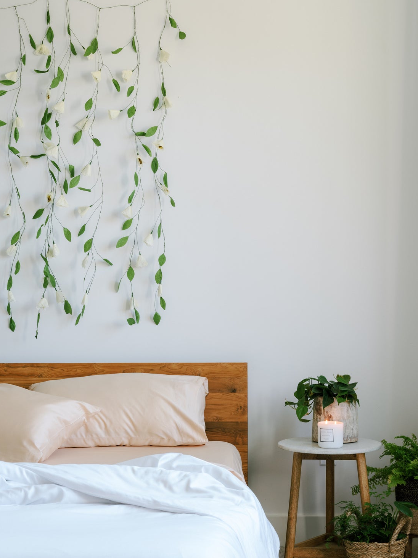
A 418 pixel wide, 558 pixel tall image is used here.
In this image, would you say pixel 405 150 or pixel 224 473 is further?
pixel 405 150

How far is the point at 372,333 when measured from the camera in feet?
8.99

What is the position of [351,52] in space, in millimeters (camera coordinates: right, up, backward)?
(621, 980, -2814)

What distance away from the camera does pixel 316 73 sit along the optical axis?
9.27 feet

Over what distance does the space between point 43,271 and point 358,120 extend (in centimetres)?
153

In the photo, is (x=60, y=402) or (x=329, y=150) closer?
(x=60, y=402)

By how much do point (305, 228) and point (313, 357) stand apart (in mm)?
561

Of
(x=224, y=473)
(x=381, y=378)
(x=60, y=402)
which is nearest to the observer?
(x=224, y=473)

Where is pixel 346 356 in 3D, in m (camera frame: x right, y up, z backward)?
(0.60, -0.34, -2.74)

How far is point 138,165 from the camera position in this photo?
2.84m

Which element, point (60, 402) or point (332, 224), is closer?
point (60, 402)

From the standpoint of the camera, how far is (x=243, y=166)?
2.82 metres

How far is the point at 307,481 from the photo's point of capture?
106 inches

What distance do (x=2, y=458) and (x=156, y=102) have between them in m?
1.62

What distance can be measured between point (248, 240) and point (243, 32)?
91cm

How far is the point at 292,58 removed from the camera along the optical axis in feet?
9.30

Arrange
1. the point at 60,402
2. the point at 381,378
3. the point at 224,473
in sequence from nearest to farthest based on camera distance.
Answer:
the point at 224,473, the point at 60,402, the point at 381,378

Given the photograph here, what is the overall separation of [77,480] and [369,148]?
1.95m

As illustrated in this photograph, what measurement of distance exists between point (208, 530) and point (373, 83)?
2164 millimetres

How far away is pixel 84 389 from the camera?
2.49 metres

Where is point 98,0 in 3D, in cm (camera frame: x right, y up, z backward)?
(-49, 122, -289)

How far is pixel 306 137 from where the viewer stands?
2.81m

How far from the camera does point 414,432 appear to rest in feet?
8.88
